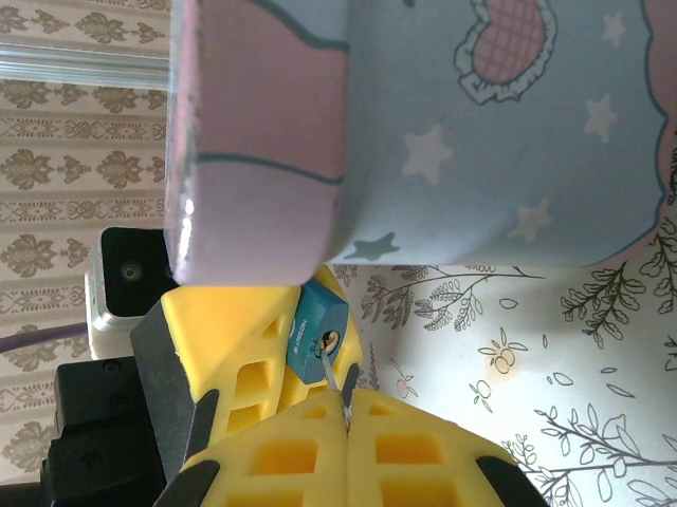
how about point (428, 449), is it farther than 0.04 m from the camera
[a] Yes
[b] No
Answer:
a
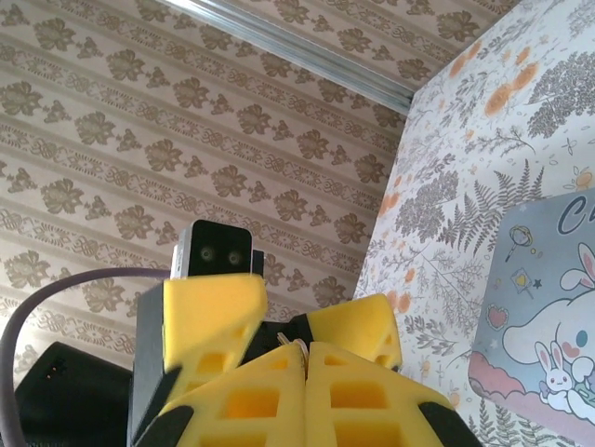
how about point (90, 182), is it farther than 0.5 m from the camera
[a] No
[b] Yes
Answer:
b
